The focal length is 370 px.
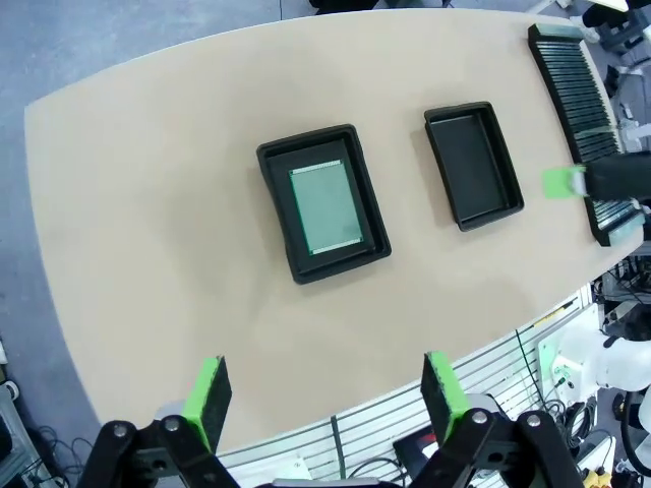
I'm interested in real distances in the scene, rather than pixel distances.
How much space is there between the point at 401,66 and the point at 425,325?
0.414 metres

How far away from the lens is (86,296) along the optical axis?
1.418 ft

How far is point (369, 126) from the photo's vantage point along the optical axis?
0.523m

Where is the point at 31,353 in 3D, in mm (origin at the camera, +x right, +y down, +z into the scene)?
(-1235, 440, 1126)

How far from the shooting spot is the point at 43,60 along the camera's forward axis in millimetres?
1117

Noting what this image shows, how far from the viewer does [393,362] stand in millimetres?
523

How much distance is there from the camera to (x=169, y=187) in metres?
0.461

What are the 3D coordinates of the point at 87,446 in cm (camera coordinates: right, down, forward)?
(-103.1, 86.1, 117.4)

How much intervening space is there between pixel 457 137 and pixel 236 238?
38.0 centimetres

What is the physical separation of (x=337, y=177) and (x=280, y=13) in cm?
126.8

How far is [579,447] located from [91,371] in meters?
1.219

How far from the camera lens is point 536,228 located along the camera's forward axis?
58.7cm

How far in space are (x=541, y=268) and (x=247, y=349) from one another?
523mm

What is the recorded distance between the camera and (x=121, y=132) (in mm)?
445

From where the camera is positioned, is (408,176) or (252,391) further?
(408,176)

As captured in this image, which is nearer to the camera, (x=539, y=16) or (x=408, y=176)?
(x=408, y=176)

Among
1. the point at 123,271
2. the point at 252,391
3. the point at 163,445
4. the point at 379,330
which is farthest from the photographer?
the point at 379,330

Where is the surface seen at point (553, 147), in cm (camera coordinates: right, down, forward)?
(44.8, -19.7, 60.4)

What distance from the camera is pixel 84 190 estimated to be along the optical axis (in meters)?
0.433

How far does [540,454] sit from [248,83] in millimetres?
532

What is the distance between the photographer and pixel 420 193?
1.764 feet

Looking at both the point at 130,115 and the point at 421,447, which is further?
the point at 421,447

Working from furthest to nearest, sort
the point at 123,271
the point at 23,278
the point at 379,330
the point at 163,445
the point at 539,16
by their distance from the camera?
the point at 23,278, the point at 539,16, the point at 379,330, the point at 123,271, the point at 163,445
